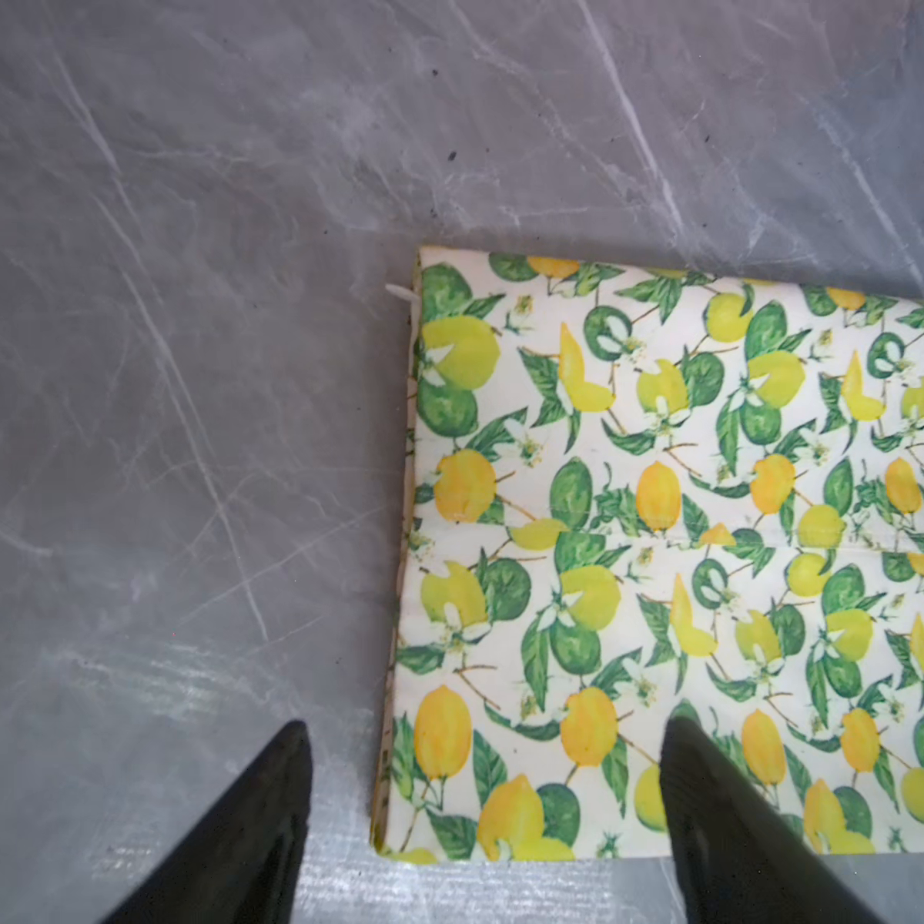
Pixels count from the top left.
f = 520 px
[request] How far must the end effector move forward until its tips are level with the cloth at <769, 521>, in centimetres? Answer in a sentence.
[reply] In the gripper's forward direction, the gap from the tips to the cloth measures 11.5 centimetres.
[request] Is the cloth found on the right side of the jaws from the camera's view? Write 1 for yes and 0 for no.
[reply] 1
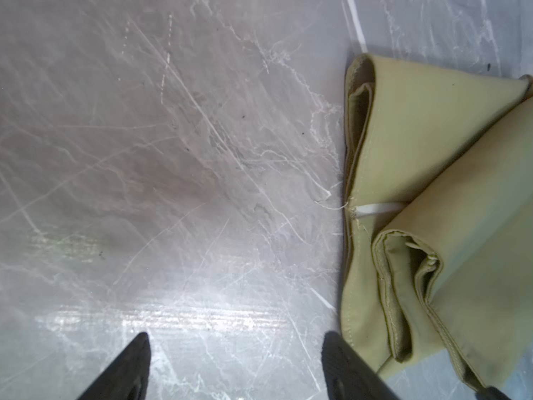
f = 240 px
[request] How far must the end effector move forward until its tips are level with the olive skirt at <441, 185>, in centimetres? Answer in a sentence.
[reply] In the gripper's forward direction, the gap from the tips to the olive skirt at <441, 185> measures 11.3 centimetres.
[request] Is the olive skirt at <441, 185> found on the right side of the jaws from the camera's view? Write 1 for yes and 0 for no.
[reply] 1
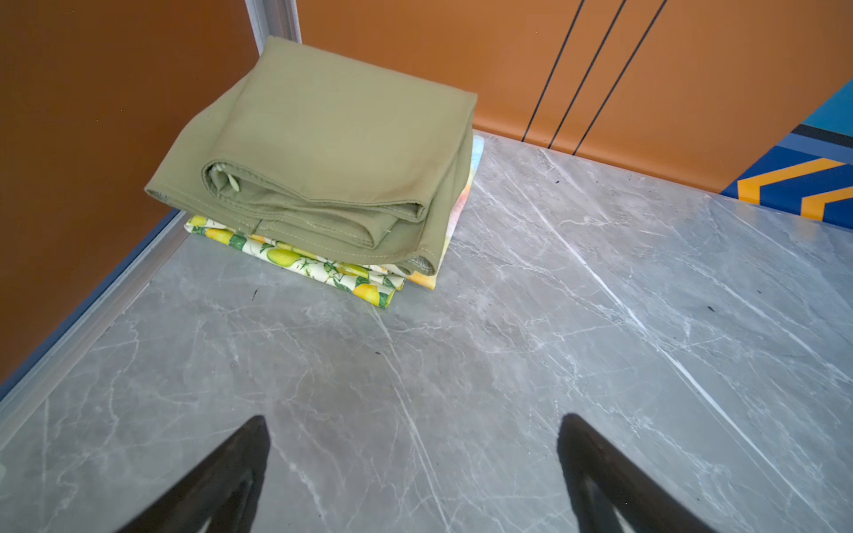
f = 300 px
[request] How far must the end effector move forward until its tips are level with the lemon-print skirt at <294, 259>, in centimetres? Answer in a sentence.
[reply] In the gripper's forward direction, the gap from the tips to the lemon-print skirt at <294, 259> measures 14.6 centimetres.
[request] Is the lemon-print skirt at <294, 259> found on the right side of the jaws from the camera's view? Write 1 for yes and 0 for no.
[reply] 0
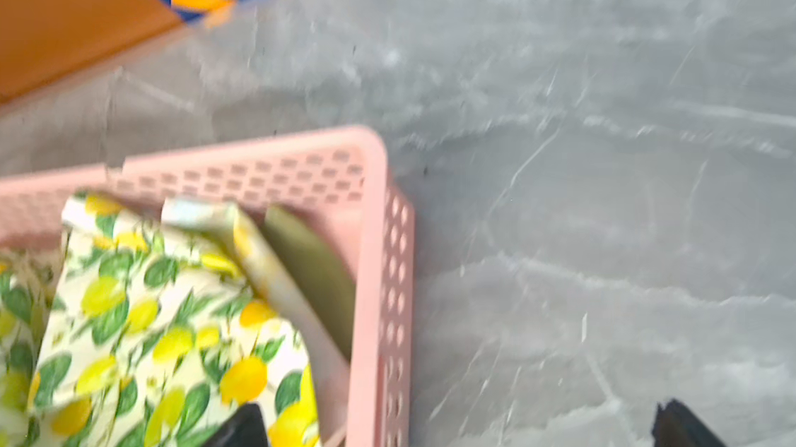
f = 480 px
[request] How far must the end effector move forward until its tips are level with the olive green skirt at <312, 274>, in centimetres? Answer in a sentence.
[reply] In the gripper's forward direction, the gap from the tips to the olive green skirt at <312, 274> measures 16.1 centimetres.
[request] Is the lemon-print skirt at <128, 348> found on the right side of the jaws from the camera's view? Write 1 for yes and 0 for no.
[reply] 0
